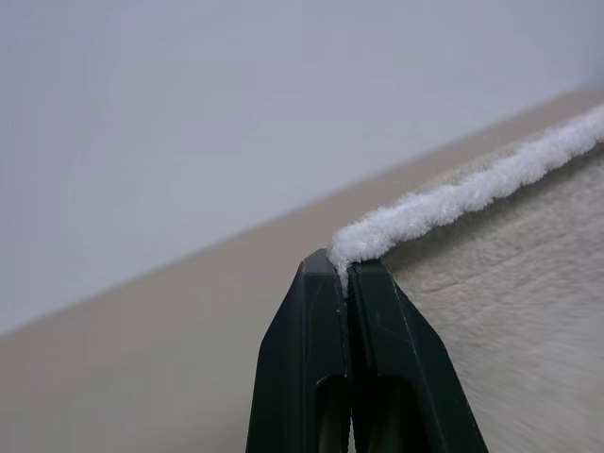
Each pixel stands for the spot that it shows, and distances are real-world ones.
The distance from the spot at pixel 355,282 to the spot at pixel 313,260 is 1.3 centimetres.
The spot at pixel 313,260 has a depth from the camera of 8.5 centimetres.
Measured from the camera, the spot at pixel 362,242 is 8.6 centimetres away.
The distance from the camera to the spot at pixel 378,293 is 7.3 centimetres.
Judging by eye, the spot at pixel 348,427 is 6.5 centimetres from the camera.
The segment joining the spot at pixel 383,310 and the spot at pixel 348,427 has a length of 2.2 centimetres.
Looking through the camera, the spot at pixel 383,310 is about 6.9 centimetres away.
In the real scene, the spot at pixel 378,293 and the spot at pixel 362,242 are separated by 1.6 centimetres, point to point.
